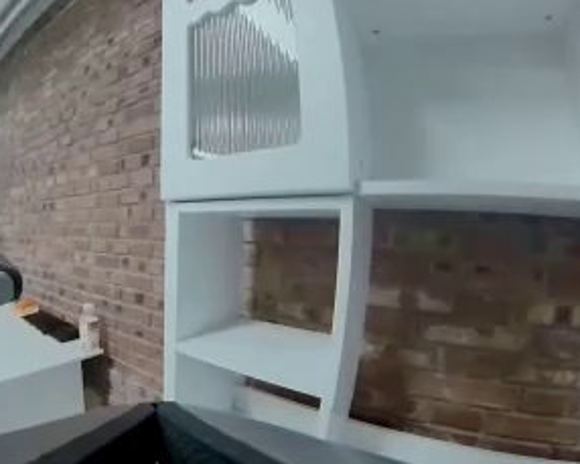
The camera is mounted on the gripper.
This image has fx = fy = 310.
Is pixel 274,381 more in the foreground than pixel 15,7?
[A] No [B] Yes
[B]
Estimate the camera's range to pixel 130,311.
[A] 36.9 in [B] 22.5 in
[A]
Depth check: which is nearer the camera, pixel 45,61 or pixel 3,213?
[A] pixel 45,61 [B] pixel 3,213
[A]
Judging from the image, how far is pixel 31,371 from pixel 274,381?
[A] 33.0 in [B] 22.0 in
[A]
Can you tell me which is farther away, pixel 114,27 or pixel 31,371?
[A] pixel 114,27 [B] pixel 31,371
[A]
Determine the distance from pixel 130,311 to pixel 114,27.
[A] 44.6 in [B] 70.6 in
[A]
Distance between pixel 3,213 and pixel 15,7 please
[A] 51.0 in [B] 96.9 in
[A]
